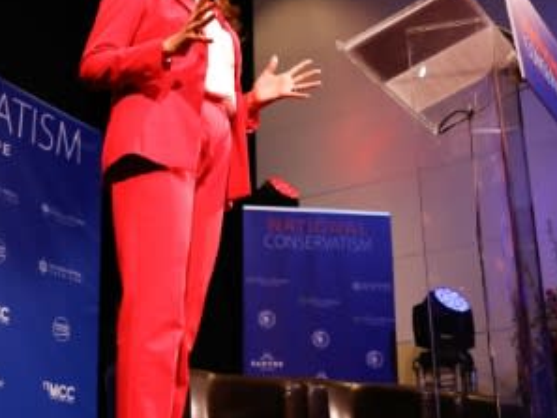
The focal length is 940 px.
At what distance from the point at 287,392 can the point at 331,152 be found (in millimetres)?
2739

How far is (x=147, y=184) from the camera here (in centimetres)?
193

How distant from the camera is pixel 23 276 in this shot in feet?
16.5

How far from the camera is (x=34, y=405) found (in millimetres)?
4955

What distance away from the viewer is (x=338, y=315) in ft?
19.3

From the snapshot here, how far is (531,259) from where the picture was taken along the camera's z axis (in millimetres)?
2569

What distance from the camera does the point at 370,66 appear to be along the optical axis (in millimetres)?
2932

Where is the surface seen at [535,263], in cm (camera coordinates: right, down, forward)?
(67, 14, 257)

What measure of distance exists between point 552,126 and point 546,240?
75 centimetres

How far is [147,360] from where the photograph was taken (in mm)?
1821

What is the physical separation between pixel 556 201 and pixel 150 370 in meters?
4.50

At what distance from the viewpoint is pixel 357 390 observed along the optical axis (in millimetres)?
4671

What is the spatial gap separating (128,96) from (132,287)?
16.4 inches

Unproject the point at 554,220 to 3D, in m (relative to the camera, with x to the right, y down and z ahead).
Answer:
(1.65, 0.06, 5.85)

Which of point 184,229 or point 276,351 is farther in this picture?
point 276,351

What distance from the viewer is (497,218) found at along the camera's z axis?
8.31 feet

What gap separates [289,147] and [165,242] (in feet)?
17.1

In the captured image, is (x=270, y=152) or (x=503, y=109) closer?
(x=503, y=109)

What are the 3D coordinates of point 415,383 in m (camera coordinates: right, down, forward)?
(0.79, 1.01, 5.66)

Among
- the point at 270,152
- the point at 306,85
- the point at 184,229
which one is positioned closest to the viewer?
the point at 184,229

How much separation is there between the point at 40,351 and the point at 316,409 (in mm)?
1594

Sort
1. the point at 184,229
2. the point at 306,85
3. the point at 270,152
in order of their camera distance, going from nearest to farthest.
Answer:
1. the point at 184,229
2. the point at 306,85
3. the point at 270,152

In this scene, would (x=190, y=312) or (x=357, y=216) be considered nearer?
(x=190, y=312)
